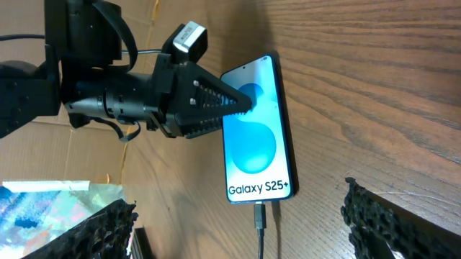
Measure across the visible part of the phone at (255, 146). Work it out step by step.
Actual size ≈ 15.5 cm
Opposite edges: (248, 63), (261, 201)
Size in the image = √((261 − 248)² + (201 − 63)²) = 139 px
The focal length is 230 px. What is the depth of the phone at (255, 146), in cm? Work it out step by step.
Distance = focal length × actual size / size in the image = 230 × 15.5 / 139 = 25.6 cm
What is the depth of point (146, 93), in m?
0.242
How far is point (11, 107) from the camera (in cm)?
21.4
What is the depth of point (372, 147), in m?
0.168
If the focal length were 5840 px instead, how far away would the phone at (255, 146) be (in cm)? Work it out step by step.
Distance = focal length × actual size / size in the image = 5840 × 15.5 / 139 = 651.2 cm
